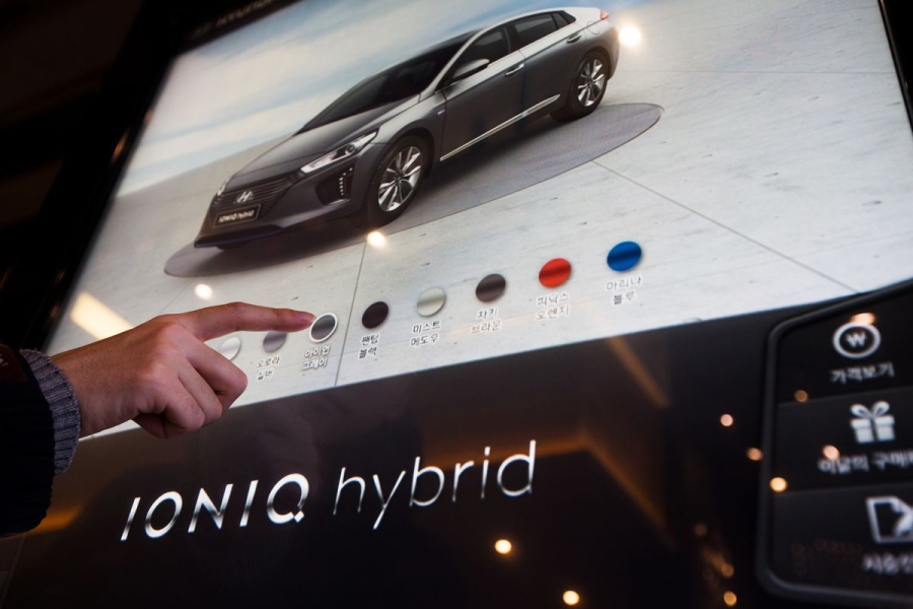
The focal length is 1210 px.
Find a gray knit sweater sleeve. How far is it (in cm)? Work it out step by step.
Location: (58, 406)
Edge pixels: (43, 353), (68, 466)
Span in the image = sqrt((68 - 43)^2 + (466 - 353)^2) = 116 px
Actual span: about 8.5 cm
Distance = focal length * actual span / span in the image = 1210 * 8.5 / 116 = 88.7 cm
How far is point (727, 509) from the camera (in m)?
0.830
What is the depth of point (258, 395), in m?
1.096
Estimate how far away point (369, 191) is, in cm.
119.8
